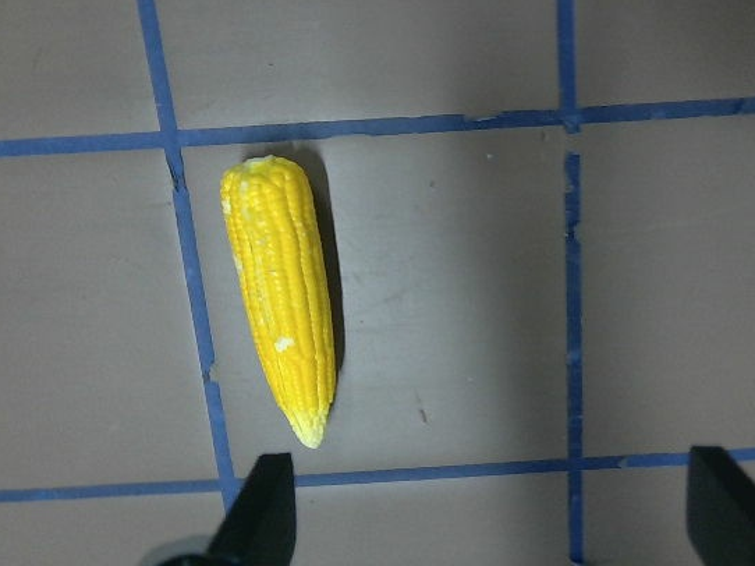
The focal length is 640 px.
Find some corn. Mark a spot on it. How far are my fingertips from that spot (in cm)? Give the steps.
Where the fingertips would meet: pixel (485, 465), depth ≈ 16.0 cm
Corn: pixel (266, 193), depth ≈ 33.0 cm
Forward = object depth - fingertip depth = 33.0 - 16.0 = 17.0 cm
Right of the fingertips ≈ -10.0 cm
Down from the fingertips ≈ -7.8 cm
Distance = √(forward² + right² + down²) = √(17.0² + (-10.0)² + (-7.8)²) = 21.2 cm
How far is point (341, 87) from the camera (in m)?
0.350
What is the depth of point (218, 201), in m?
0.365
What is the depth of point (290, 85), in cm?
34.8
